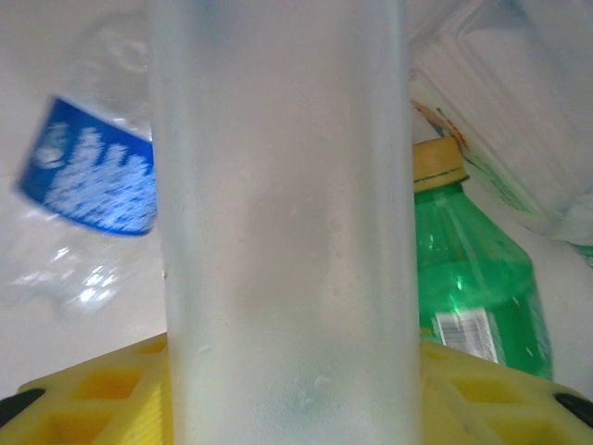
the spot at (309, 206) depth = 62 mm
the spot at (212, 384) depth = 62 mm
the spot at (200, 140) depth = 62 mm
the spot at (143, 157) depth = 142 mm
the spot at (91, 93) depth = 136 mm
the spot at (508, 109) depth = 128 mm
